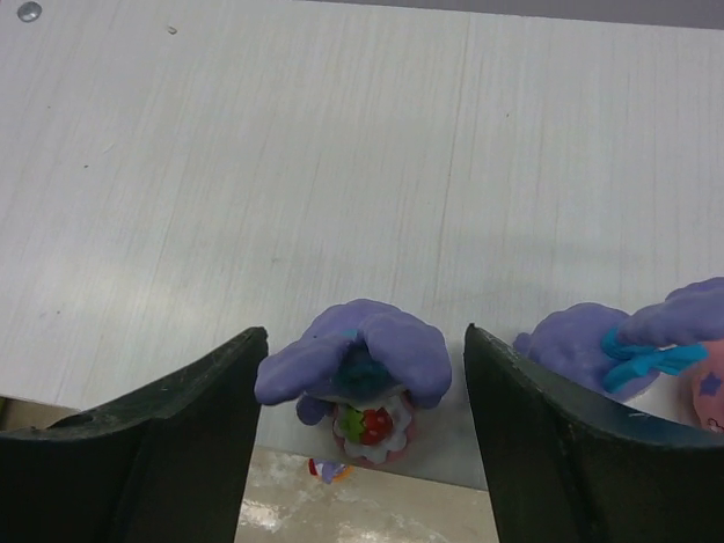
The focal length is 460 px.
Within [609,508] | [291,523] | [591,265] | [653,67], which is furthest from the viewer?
[291,523]

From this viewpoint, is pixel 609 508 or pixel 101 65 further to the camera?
pixel 101 65

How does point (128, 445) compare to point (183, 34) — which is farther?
point (183, 34)

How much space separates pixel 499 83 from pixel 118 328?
18.7 cm

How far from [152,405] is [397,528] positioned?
1.493ft

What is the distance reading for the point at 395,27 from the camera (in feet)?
0.68

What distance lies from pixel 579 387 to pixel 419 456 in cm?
8.1

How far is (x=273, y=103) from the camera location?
202 mm

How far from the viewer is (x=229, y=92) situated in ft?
0.68

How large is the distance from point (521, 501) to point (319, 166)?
5.68 inches

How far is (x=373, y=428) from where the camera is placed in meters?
0.13

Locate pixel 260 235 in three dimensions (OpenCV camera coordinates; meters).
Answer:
(-0.041, -0.014, 0.185)

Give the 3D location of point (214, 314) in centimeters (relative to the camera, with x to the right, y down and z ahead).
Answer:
(-5.7, 1.7, 17.7)

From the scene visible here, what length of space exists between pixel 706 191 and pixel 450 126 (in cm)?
10.2

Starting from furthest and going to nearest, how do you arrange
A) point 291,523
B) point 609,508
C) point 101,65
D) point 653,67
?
point 291,523, point 101,65, point 653,67, point 609,508

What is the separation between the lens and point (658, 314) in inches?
3.49

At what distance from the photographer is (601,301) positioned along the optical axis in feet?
0.54

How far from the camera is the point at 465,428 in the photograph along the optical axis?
157mm

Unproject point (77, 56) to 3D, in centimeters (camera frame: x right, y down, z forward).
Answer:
(-13.7, -10.4, 22.0)

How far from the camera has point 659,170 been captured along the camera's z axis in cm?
17.7

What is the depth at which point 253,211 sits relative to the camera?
0.19 meters

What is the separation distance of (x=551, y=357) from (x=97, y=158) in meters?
0.20
